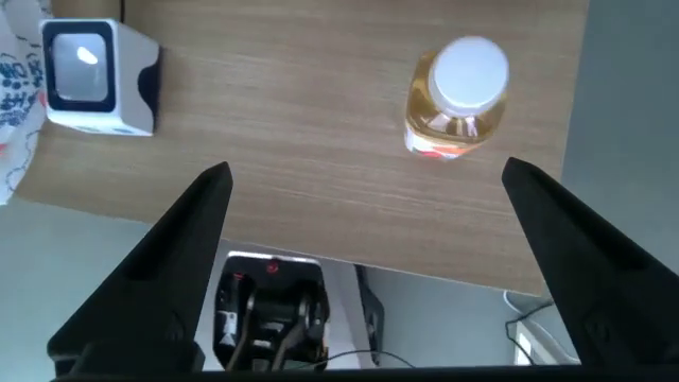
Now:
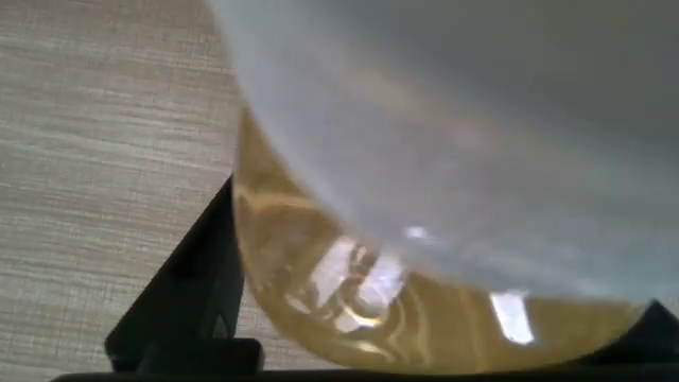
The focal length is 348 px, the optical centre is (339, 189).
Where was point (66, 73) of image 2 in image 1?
[233, 37]
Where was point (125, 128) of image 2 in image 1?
[261, 62]
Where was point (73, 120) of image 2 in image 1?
[238, 60]
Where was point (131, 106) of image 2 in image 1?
[263, 51]
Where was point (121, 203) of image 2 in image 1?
[262, 98]
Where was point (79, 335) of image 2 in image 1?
[249, 158]
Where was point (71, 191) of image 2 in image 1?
[240, 94]
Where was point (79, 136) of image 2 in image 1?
[241, 67]
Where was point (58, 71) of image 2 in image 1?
[229, 36]
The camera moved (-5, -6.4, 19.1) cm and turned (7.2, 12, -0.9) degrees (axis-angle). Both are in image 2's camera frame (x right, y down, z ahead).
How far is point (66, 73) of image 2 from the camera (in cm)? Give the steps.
Match in image 1: (233, 37)
Lens distortion: small
Without the rotation = (233, 37) rotated by (-7.2, -12, 0.9) degrees = (156, 74)
Parallax in x = 156 - 66 = 90 px
Pixels from centre = 156 - 339 = -183 px
Depth = (focal length × move right - pixels from centre × move ahead) / parallax = (348 × (-5) - (-183) × 19.1) / 90 = (-1740 - (-3495.3)) / 90 = 1755.3 / 90 = 19.5 cm
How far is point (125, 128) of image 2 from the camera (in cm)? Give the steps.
Match in image 1: (261, 62)
Lens distortion: small
Without the rotation = (261, 62) rotated by (-7.2, -12, 0.9) degrees = (186, 101)
Parallax in x = 186 - 125 = 61 px
Pixels from centre = 186 - 339 = -153 px
Depth = (focal length × move right - pixels from centre × move ahead) / parallax = (348 × (-5) - (-153) × 19.1) / 61 = (-1740 - (-2922.3)) / 61 = 1182.3 / 61 = 19.4 cm
